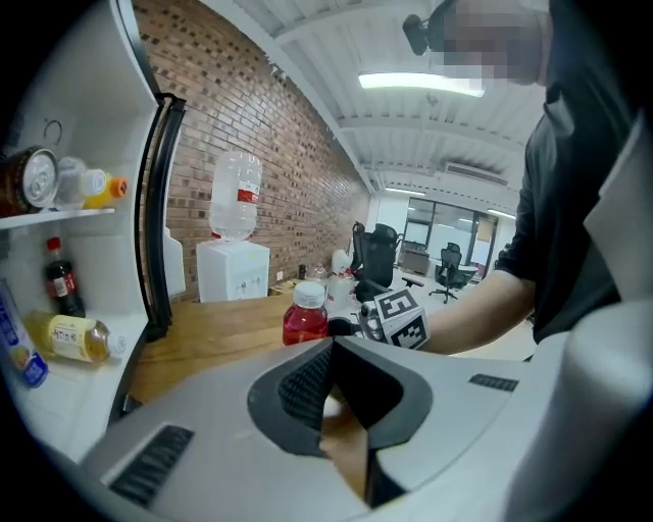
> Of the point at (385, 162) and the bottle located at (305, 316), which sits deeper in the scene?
The point at (385, 162).
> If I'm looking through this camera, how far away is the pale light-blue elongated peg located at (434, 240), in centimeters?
I'd need a view that shows the pale light-blue elongated peg, and this one doesn't.
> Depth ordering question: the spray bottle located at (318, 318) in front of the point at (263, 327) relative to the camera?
I can't tell, because I don't see any spray bottle.
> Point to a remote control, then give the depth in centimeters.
I can't see the remote control here.
